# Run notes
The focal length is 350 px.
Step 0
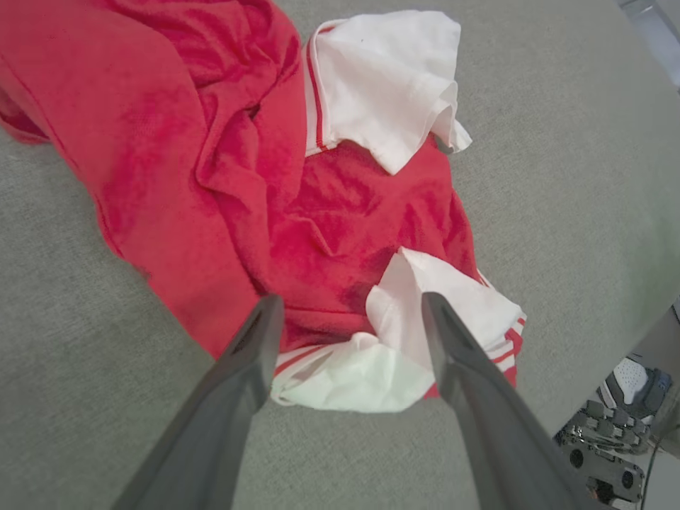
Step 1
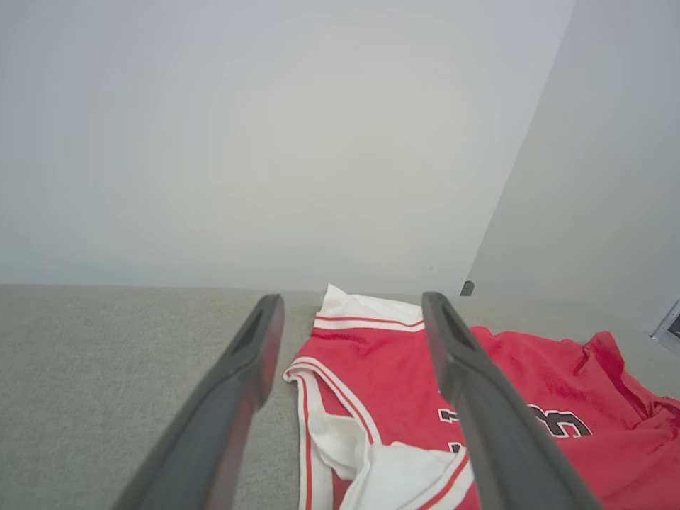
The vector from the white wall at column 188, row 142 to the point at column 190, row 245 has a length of 16.8 cm.
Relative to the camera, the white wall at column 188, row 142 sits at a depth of 51.1 cm.
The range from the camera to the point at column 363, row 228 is 66.3 cm.
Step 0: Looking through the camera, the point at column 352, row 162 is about 18.4 cm away.
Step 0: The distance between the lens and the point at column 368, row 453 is 18.3 cm.
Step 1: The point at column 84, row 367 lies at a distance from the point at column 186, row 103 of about 36.0 cm.
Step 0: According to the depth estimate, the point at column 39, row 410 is 15.1 cm from the camera.
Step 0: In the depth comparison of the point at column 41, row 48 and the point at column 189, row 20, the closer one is the point at column 41, row 48.
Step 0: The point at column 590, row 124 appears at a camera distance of 28.3 cm.
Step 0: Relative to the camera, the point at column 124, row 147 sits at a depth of 12.4 cm.
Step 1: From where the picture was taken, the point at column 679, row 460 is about 25.9 cm away.
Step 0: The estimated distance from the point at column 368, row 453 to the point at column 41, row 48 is 21.9 cm.
